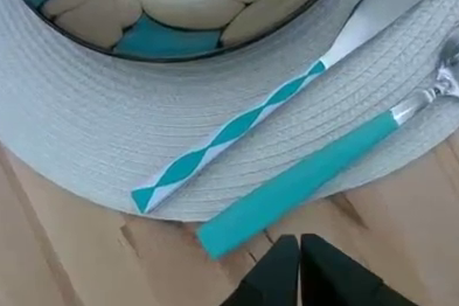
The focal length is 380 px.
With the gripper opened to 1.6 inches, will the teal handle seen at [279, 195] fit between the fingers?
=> Yep.
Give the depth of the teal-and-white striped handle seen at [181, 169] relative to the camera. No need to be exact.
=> About 19 centimeters.
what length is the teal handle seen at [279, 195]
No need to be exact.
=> About 11 centimeters.
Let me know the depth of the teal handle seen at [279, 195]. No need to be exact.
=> About 18 centimeters.
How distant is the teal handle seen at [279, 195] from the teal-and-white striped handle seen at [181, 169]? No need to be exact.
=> About 5 centimeters.
